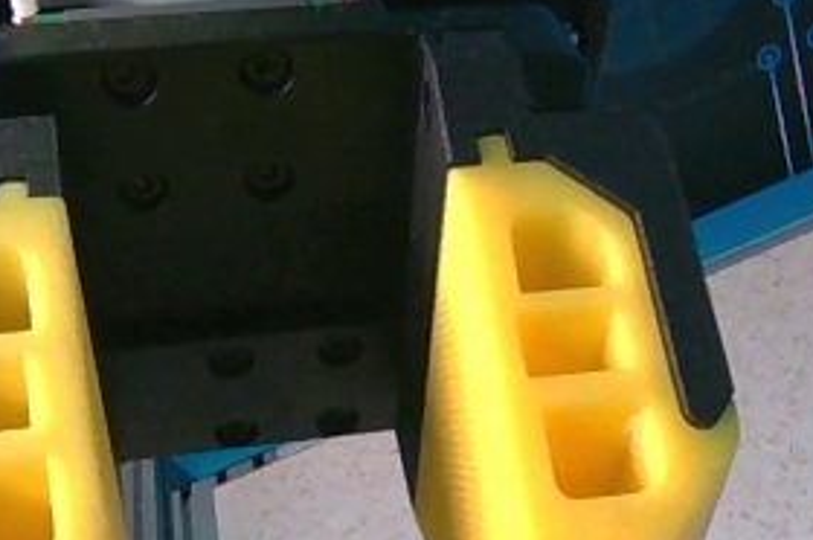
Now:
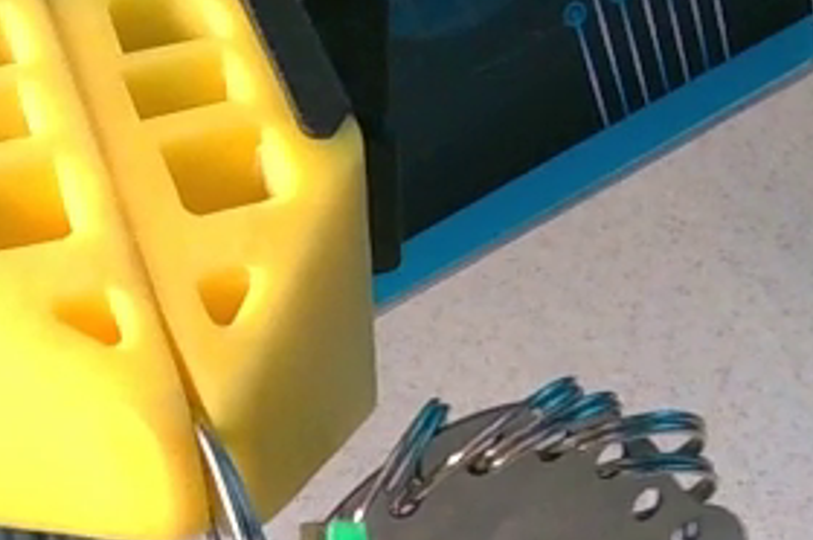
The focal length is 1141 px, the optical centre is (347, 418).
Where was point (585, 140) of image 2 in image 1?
[765, 189]
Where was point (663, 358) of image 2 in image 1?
out of view
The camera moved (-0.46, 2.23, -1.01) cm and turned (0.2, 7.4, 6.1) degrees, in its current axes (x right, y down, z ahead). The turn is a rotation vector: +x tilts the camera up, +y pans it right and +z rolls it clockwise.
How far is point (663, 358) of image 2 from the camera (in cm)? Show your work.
Same point in image 1: out of view, so can't triangulate
Depth ~ 66.6 cm
